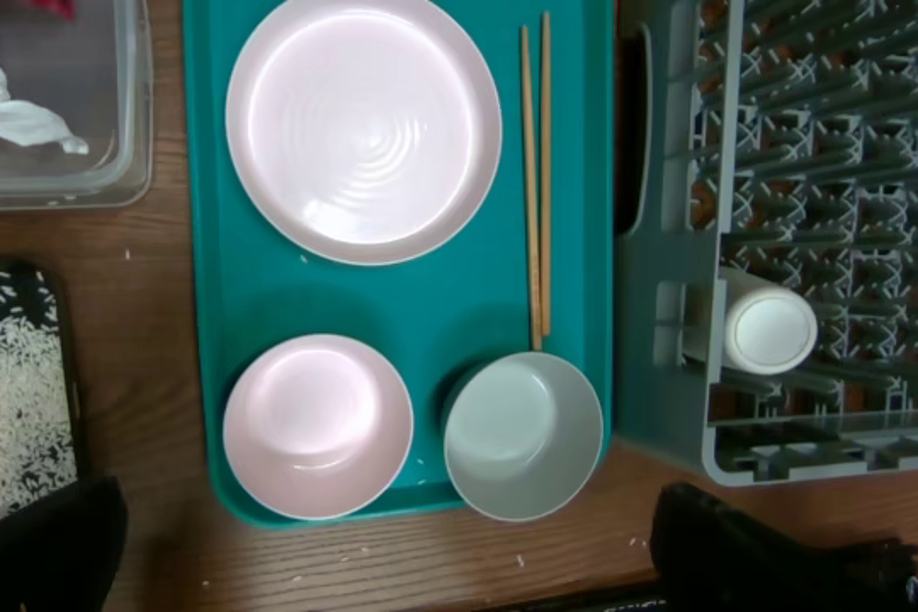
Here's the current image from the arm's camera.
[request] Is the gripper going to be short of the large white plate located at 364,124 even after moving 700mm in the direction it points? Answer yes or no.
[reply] No
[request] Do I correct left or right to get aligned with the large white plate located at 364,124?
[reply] Left
